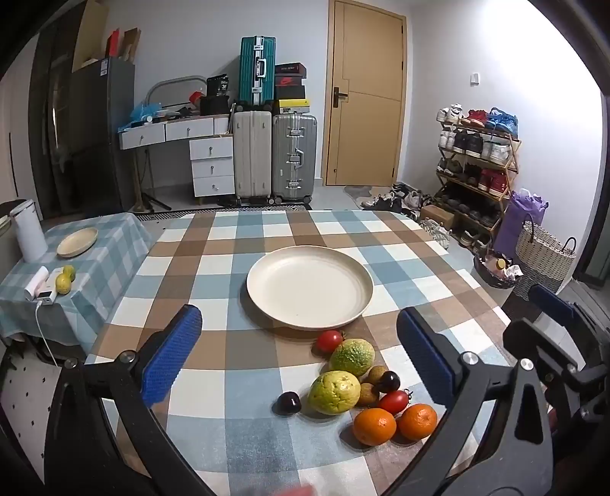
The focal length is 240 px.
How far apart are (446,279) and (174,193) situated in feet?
7.59

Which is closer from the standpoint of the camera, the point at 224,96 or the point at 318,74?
the point at 224,96

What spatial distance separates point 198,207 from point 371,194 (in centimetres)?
167.4

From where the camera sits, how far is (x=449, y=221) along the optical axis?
142.9 centimetres

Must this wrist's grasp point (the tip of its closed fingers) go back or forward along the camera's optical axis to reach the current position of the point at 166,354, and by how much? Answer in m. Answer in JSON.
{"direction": "back", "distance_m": 0.059}

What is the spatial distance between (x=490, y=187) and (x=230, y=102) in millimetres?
2024

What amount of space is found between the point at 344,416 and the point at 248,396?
0.346 feet

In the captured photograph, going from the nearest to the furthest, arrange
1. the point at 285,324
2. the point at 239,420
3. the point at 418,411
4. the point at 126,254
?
1. the point at 418,411
2. the point at 239,420
3. the point at 285,324
4. the point at 126,254

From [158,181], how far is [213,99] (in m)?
1.05

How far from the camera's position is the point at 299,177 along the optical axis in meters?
1.84

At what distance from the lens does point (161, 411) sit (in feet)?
0.57

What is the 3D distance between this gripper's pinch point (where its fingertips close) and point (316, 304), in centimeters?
22.6

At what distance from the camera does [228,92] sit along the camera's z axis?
159.6 cm

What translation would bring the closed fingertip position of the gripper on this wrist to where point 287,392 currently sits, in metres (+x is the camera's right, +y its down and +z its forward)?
(-0.012, 0.123, 0.075)

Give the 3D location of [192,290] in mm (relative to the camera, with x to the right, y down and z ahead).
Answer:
(-179, 87, 359)

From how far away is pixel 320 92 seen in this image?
1975 millimetres

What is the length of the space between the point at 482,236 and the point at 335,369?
5.484 feet

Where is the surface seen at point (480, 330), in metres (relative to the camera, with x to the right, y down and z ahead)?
(0.299, 0.151, 0.277)

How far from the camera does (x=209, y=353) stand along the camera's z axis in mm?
257

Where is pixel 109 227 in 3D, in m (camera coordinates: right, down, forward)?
(-0.764, -0.045, 0.717)

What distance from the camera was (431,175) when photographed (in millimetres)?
2037

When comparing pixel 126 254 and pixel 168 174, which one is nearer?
pixel 126 254

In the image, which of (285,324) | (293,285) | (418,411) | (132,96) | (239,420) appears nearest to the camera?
(418,411)

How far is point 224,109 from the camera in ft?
5.11

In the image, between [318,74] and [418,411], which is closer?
[418,411]

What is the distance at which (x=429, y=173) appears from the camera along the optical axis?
2.07 metres

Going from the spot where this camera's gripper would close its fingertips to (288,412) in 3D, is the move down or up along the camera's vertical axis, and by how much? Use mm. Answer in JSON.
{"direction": "down", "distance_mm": 140}
